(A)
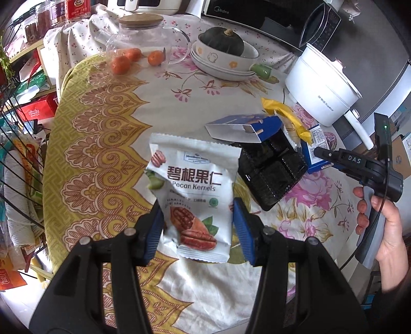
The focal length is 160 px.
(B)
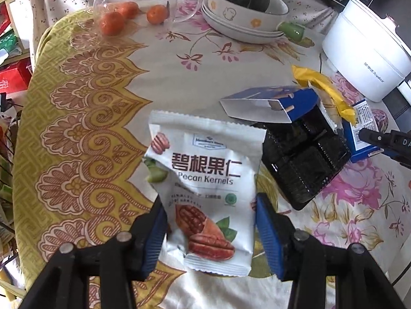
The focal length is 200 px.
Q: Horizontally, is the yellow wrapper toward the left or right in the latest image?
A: right
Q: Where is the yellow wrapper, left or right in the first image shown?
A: right
